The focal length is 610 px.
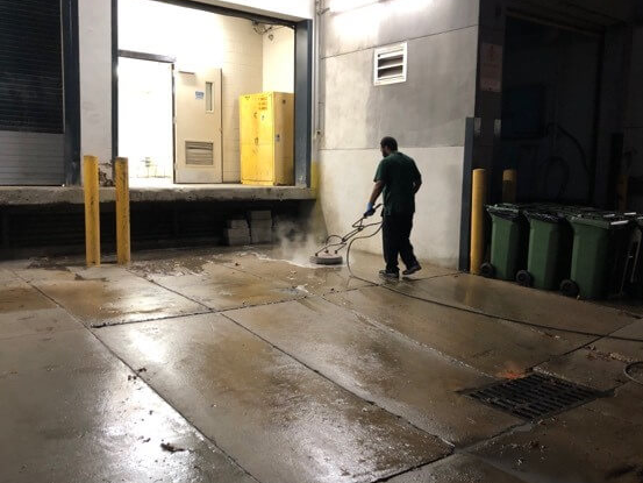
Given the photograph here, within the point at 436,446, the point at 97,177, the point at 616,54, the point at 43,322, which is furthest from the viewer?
the point at 616,54

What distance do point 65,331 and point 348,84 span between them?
6.62 meters

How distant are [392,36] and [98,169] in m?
4.83

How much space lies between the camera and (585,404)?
4.17 m

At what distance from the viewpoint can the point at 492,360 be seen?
503 centimetres

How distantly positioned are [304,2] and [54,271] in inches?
247

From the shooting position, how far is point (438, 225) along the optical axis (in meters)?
8.84

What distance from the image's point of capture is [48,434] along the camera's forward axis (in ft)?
11.4

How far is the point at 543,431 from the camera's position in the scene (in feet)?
12.3

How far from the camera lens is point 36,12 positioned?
29.1 ft

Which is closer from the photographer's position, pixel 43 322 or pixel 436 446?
pixel 436 446

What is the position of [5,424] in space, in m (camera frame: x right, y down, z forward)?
(-1.83, 1.06, 3.56)

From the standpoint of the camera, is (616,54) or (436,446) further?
(616,54)

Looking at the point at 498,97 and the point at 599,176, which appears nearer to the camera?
the point at 498,97

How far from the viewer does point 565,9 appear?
9472mm

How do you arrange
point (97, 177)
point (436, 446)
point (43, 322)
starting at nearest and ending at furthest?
point (436, 446), point (43, 322), point (97, 177)

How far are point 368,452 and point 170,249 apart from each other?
725 cm

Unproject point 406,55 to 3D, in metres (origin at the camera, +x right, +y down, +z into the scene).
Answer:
(1.28, -2.79, 9.18)

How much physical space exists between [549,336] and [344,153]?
5655 millimetres

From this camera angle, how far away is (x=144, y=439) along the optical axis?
3454mm

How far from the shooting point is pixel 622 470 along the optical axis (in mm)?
3258

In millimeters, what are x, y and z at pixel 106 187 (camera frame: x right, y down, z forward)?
(-3179, -790, 9114)

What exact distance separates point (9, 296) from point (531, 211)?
238 inches
